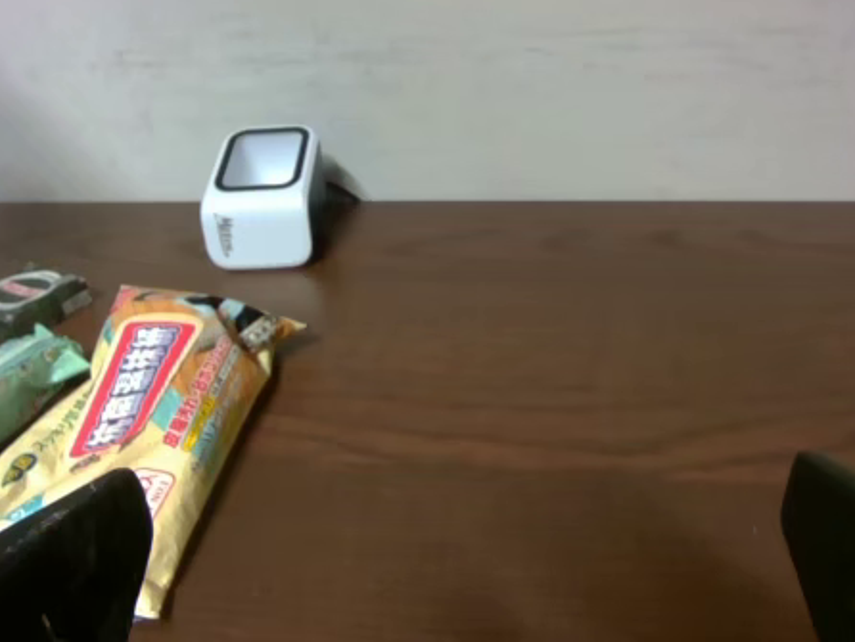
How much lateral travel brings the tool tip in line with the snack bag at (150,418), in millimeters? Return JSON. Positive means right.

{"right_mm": -149}

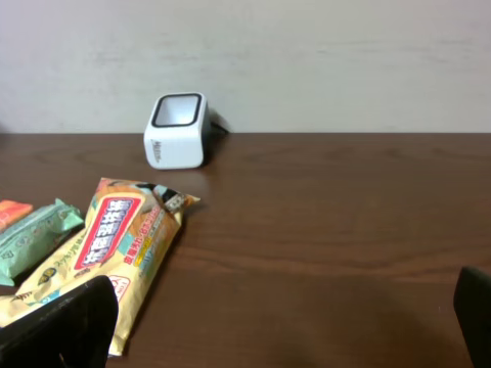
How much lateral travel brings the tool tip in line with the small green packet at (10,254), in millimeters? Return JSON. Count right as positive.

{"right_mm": -262}

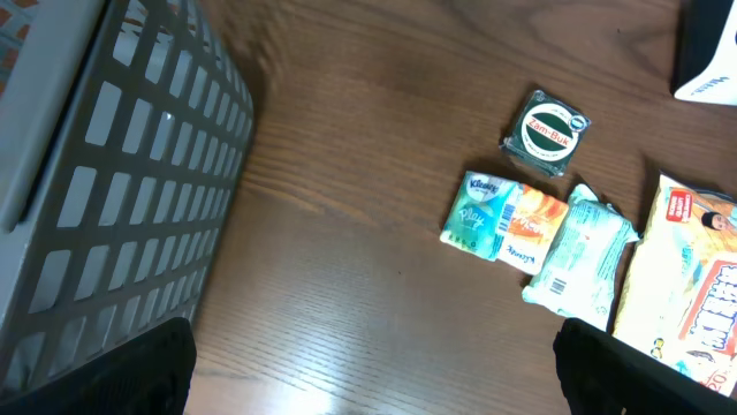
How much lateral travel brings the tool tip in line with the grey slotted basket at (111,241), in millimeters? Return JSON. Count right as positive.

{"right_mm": -132}

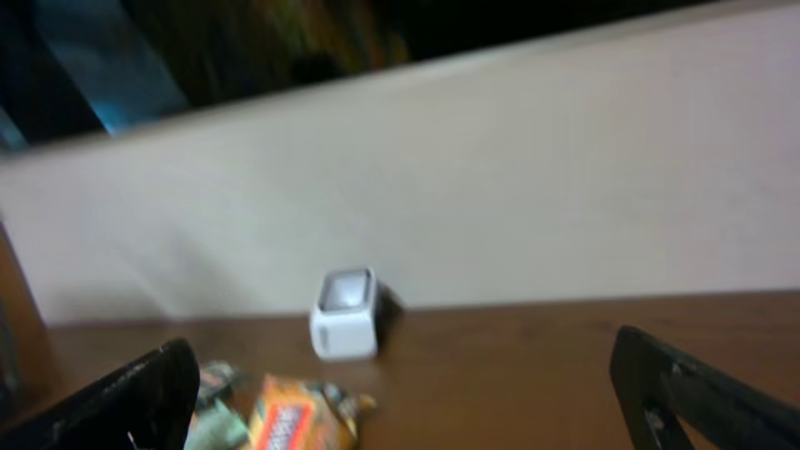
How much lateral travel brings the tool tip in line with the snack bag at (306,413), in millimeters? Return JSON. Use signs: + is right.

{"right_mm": -84}

